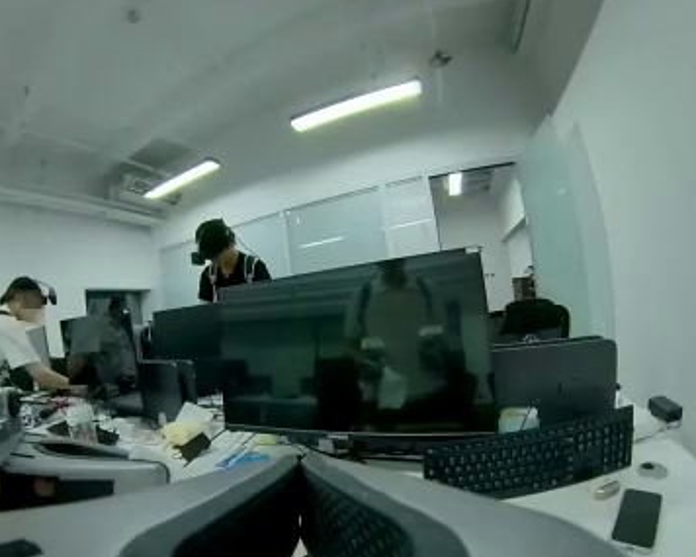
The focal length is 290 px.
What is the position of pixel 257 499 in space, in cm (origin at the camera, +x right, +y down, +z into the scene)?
(-2.5, 6.5, 7.0)

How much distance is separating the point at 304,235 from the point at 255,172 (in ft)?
3.65

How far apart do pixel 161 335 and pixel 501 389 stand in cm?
139.7

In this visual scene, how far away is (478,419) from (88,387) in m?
1.38

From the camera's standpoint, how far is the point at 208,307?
1.14 m

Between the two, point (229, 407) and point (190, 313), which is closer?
point (229, 407)

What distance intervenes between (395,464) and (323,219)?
3003 mm

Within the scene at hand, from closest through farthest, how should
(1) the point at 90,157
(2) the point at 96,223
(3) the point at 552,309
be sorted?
(3) the point at 552,309 < (1) the point at 90,157 < (2) the point at 96,223

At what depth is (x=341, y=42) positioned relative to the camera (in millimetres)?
2542

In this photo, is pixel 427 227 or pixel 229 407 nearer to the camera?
pixel 229 407

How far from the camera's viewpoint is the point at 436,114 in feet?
9.98

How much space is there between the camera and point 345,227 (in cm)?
330.2

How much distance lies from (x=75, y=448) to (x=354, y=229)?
321.4cm

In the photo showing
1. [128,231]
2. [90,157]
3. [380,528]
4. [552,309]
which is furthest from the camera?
[128,231]

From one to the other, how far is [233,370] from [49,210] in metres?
4.45

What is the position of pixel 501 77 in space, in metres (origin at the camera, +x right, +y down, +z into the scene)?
(1.726, -2.222, 2.843)

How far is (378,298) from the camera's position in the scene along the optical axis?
597mm

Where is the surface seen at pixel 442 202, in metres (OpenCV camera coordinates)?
(1.053, -0.847, 3.235)

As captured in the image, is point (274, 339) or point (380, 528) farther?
point (274, 339)

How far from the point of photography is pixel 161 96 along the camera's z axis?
2570 millimetres

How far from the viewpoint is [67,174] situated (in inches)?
115.06

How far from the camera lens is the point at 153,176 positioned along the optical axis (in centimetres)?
366.0

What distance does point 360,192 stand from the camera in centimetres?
326.4
